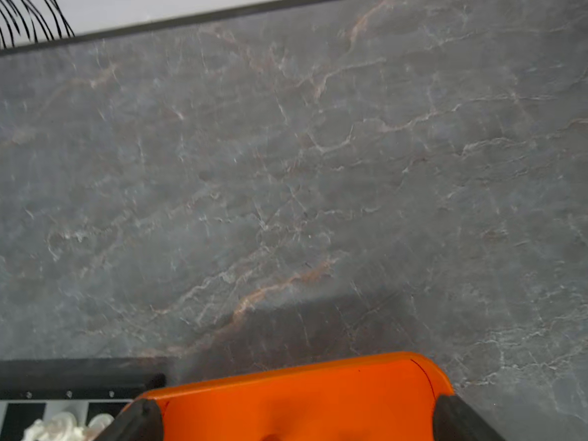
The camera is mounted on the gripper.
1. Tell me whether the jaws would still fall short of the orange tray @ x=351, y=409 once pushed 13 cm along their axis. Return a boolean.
False
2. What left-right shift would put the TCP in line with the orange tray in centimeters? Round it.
right 4
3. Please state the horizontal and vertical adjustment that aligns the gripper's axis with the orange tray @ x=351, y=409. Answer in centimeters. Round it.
right 4 / down 11
